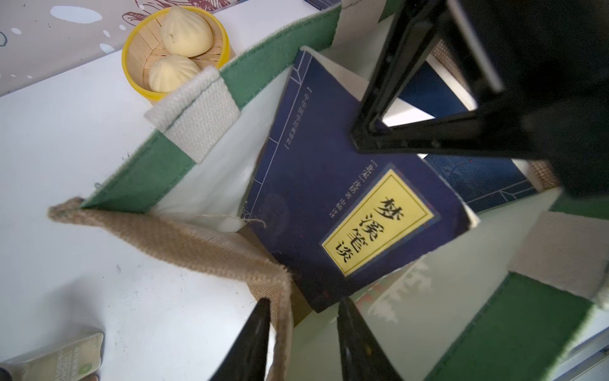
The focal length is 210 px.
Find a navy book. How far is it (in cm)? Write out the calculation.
Location: (354, 212)
Opposite edges: (277, 112), (397, 267)
Apparent size = sqrt((397 - 277)^2 + (267 - 112)^2) = 196 px
Real size: about 13.0 cm
Distance = focal length * real size / apparent size = 210 * 13.0 / 196 = 13.9 cm
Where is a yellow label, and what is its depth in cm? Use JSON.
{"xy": [390, 213], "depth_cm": 12.7}
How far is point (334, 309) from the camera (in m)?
0.20
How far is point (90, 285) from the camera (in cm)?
30.5
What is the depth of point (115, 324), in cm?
29.1
